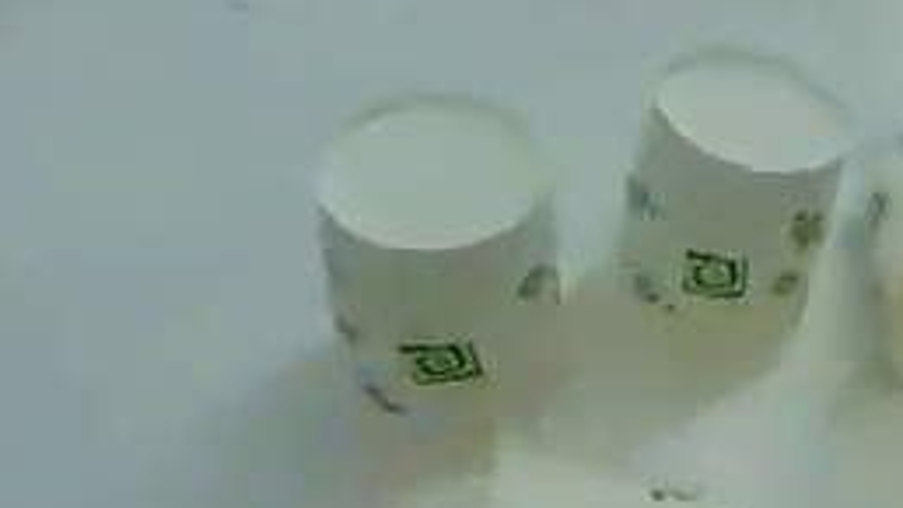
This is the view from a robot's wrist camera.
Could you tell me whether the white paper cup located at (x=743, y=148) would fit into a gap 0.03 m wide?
nope
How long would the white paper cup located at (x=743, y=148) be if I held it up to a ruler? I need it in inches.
2.9 in
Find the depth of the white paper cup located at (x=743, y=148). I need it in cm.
17.5 cm
